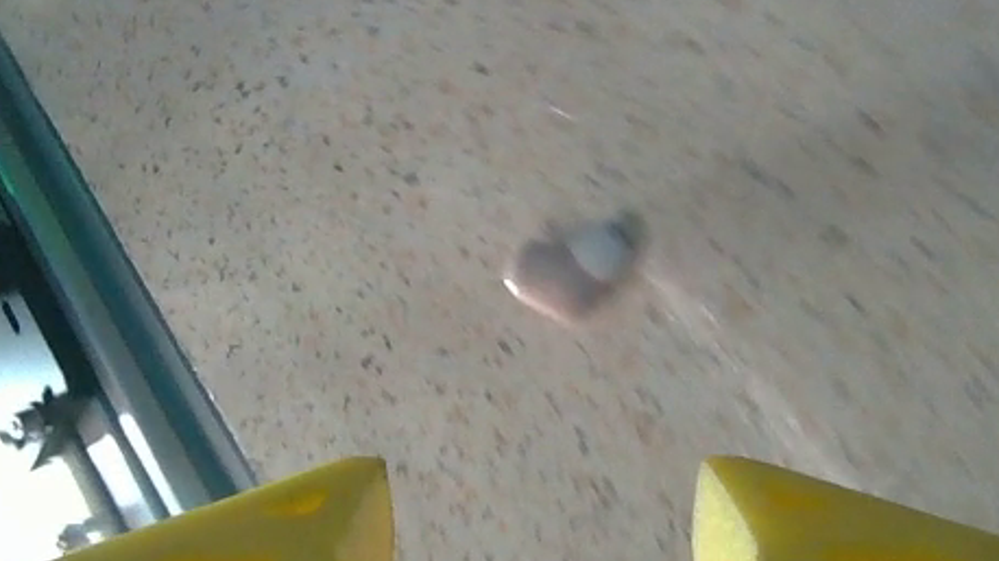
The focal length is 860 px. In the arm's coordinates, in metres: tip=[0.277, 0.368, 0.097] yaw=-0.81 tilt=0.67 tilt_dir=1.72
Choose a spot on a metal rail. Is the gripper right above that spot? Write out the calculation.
Metal rail: pixel (35, 219)
Where the gripper would land: (783, 327)
Gap right in the image ≈ -0.289 m
Gap up in the image ≈ 0.003 m
Image right, in the arm's axes = (cos(yaw), sin(yaw)) = (cos(-0.81), sin(-0.81)) = (0.689, -0.724)
Image up, in the arm's axes = (-sin(yaw), cos(yaw)) = (0.724, 0.689)
Move = gap right × image right + gap up × image up = -0.289 × (0.689, -0.724) + 0.003 × (0.724, 0.689) = (-0.197, 0.211) m
New position = tip + move = (0.277, 0.368) + (-0.197, 0.211) = (0.080, 0.579) m
Length of the move = √((-0.197)² + 0.211²) = 0.289 m
Lined up (within 0.02 m)? 0.289 ≥ 0.02, so no
